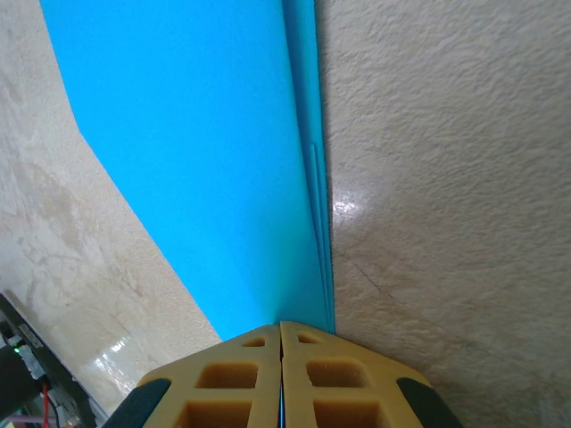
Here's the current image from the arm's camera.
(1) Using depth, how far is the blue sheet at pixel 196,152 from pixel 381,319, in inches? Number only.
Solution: 2.3
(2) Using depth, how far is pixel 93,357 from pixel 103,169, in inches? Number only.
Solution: 7.0
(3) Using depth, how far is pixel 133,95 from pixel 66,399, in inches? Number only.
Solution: 13.6
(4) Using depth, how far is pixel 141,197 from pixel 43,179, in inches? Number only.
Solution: 3.5
